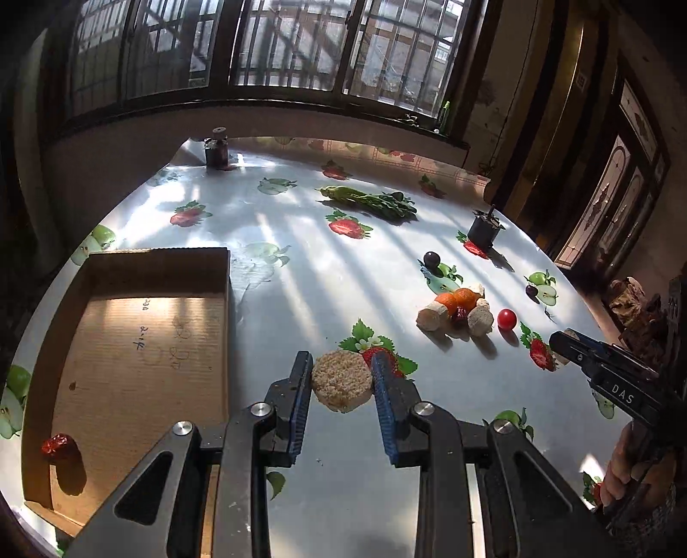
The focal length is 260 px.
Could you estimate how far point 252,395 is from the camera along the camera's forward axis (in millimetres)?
196

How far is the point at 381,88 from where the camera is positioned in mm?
1054

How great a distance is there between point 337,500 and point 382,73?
152.1cm

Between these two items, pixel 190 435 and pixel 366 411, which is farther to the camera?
pixel 366 411

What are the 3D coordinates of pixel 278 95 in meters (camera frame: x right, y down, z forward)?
(-0.319, -0.960, 1.025)

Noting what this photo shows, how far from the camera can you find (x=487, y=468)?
0.056 m

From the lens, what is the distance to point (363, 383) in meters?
0.106

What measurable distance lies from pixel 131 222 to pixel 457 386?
51.5cm

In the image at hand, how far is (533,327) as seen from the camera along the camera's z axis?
334 mm

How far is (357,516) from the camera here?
140mm

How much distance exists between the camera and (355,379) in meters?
0.107

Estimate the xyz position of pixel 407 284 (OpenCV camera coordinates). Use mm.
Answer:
(85, -7, 341)

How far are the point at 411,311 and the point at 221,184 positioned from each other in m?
0.426

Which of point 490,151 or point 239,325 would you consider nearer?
point 239,325

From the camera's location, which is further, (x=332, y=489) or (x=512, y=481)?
(x=332, y=489)

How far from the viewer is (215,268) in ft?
0.889

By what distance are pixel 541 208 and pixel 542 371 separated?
1.322 m
